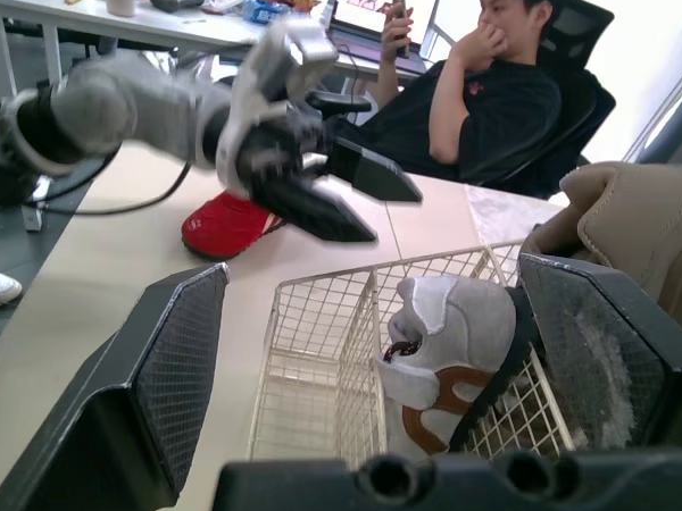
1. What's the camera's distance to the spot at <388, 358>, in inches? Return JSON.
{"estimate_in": 9.5}
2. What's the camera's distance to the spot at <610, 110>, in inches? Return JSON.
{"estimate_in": 39.6}
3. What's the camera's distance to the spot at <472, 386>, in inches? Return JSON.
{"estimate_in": 9.1}
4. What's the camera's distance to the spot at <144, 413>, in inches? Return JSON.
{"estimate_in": 2.5}
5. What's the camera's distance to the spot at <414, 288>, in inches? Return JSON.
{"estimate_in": 9.3}
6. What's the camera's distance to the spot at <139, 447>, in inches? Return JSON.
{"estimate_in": 2.6}
